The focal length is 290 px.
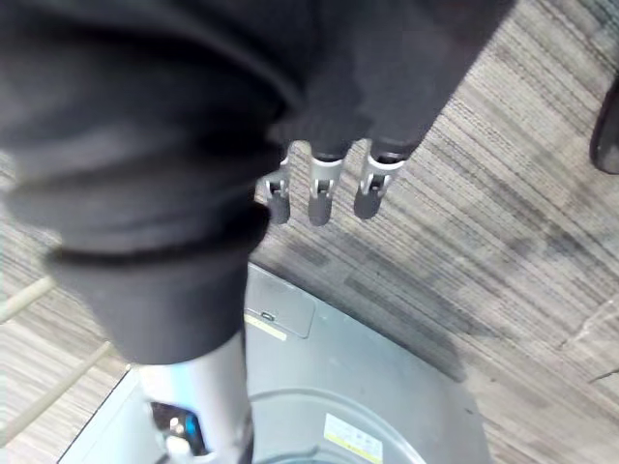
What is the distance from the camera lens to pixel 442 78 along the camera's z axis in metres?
0.065

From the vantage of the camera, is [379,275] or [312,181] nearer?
[312,181]

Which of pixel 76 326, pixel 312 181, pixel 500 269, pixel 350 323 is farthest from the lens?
pixel 76 326

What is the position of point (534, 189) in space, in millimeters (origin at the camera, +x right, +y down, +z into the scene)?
(306, -71, 379)

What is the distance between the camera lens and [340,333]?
50.4 centimetres

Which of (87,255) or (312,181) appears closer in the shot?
(87,255)

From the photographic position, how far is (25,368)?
1.122m

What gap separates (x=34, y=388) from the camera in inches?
47.94

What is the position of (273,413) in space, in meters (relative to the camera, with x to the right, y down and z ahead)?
(-0.035, 0.211, 0.362)

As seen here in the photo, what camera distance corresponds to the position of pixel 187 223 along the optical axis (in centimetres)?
4.6

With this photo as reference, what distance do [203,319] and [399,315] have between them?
1.819 ft

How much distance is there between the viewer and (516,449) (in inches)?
28.61

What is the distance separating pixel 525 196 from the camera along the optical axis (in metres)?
0.386

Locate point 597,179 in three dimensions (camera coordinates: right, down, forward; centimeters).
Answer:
(37.0, -8.1, 35.5)

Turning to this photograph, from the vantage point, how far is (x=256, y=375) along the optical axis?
0.383m

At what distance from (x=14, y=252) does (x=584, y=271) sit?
1.181m

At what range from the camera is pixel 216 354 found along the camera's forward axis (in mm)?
61

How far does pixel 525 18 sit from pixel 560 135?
13.8 centimetres

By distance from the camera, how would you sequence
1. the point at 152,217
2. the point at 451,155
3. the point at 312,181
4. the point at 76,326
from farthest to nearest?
1. the point at 76,326
2. the point at 451,155
3. the point at 312,181
4. the point at 152,217

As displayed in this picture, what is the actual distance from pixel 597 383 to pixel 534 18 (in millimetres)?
652

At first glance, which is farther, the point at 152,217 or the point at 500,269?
the point at 500,269

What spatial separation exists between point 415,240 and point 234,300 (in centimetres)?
44.4

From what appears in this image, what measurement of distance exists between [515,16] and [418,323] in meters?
0.468
